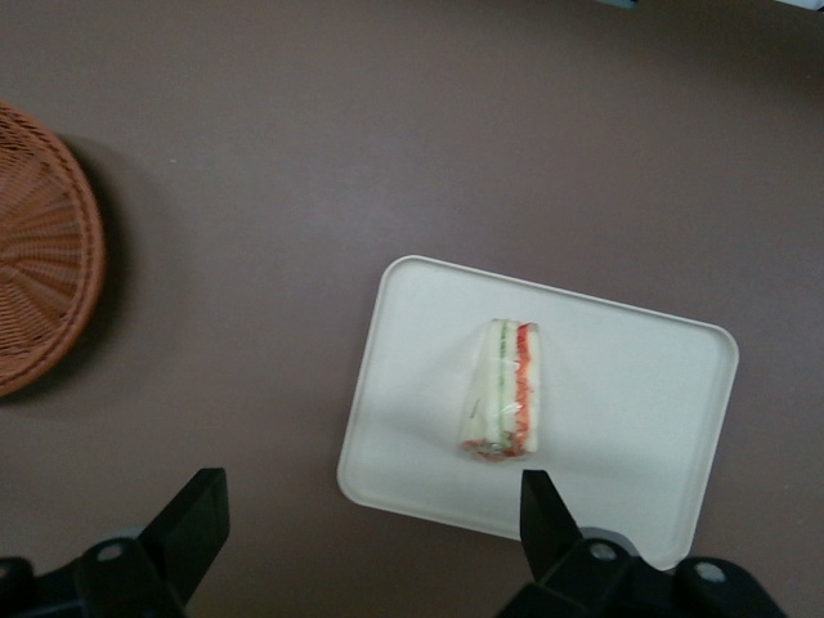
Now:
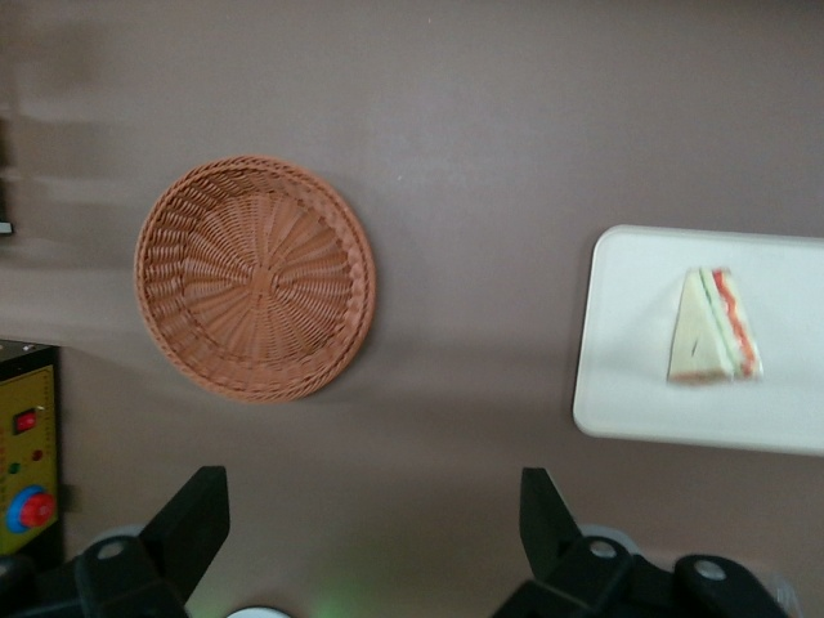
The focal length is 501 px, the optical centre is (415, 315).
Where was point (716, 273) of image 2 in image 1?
[521, 327]
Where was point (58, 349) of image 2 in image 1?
out of view
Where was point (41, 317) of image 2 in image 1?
out of view
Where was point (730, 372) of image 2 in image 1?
[496, 440]
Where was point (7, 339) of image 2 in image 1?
out of view
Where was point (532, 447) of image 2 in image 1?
[286, 511]
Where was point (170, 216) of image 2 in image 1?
out of view
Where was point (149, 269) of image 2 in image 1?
out of view
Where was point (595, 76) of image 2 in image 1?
[408, 87]
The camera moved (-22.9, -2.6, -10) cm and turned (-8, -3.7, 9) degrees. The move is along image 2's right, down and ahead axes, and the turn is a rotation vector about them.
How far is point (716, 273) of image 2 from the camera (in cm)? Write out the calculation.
Match in image 1: (521, 327)
Lens distortion: small
Corrected for the turn = (521, 327) rotated by (8, 3.7, -9) degrees = (551, 237)
Disparity in x = 551 - 716 = -165 px
Pixels from centre = 551 - 415 = 136 px
Depth = (focal length * move right - pixels from centre * move ahead) / disparity = (501 * (-22.9) - 136 * (-10)) / (-165) = (-11472.9 - (-1360)) / (-165) = -10112.9 / (-165) = 61.3 cm
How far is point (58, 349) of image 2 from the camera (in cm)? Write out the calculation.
Match in image 1: out of view, so can't triangulate
Depth ~ 67.3 cm
